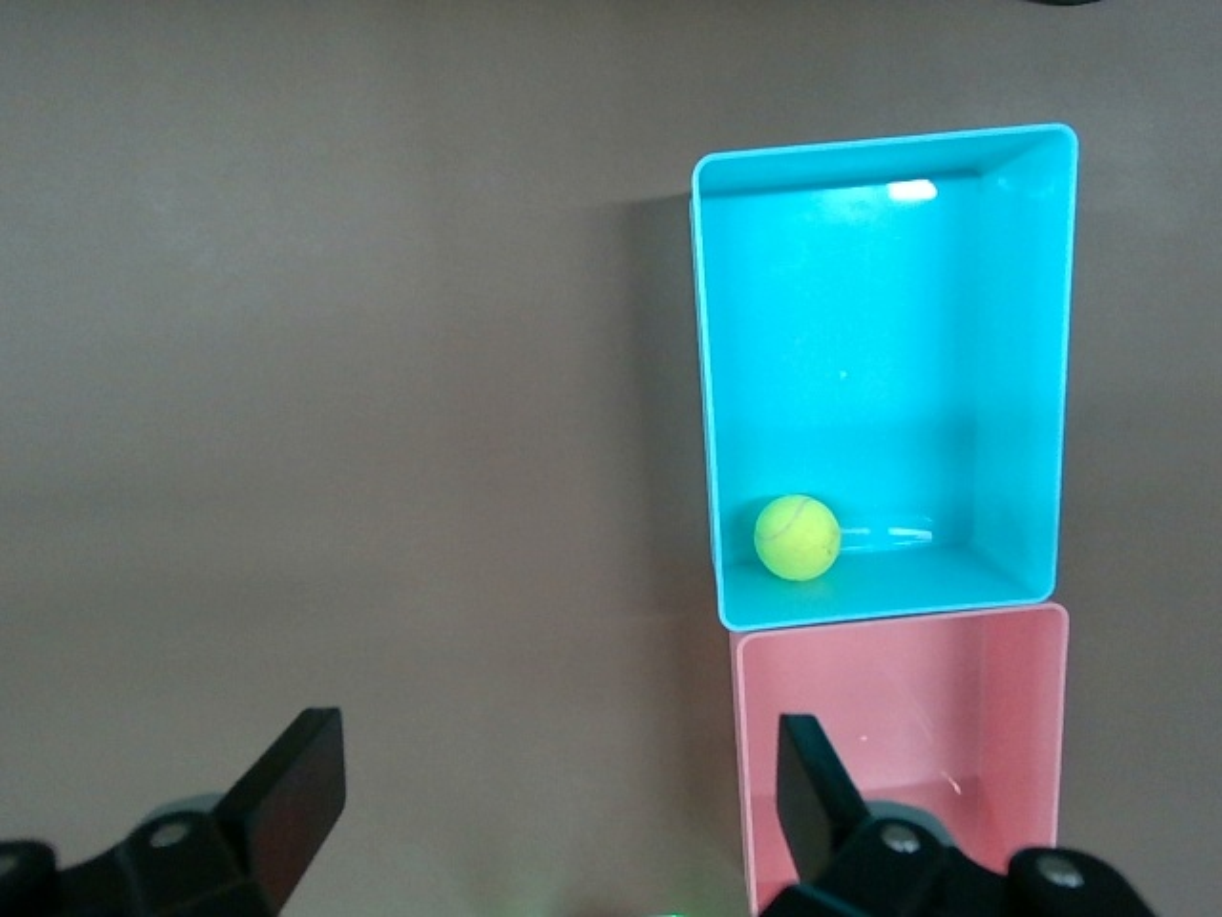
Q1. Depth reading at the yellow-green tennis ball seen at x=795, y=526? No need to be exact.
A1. 57 cm

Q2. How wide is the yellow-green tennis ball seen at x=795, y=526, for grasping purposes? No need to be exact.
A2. 7 cm

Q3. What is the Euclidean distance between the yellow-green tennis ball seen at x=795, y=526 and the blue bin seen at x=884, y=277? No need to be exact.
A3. 20 cm

